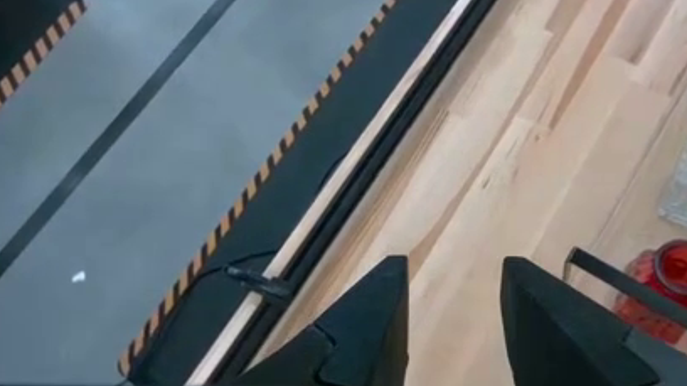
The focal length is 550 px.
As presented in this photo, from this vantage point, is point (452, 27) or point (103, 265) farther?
point (103, 265)

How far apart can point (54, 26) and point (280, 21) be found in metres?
0.96

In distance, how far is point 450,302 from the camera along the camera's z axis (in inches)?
20.20

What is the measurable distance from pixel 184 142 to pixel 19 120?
717 mm

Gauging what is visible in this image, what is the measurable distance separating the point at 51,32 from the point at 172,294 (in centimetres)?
129.0

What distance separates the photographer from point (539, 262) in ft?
1.65

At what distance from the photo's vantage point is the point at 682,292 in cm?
31.8

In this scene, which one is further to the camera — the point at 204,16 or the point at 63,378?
the point at 204,16

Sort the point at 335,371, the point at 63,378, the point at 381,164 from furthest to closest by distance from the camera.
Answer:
the point at 63,378, the point at 381,164, the point at 335,371

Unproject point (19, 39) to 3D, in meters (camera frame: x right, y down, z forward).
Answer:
(-1.266, -0.606, 2.303)

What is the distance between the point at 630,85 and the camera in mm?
547

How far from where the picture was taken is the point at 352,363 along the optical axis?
64mm

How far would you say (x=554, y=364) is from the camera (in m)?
0.07

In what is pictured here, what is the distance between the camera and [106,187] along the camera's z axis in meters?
1.86

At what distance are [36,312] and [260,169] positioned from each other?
2.570 feet

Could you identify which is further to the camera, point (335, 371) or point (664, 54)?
point (664, 54)

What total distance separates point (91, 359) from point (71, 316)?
0.529 ft

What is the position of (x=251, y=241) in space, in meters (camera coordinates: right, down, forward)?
(-0.256, 0.139, 1.605)

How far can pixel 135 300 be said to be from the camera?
1.65m

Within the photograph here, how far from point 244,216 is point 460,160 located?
115.8 cm

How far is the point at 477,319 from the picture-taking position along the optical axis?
499 mm

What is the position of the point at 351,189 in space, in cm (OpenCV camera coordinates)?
(1.0, -0.4, 58.3)

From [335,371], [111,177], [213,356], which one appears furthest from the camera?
[111,177]
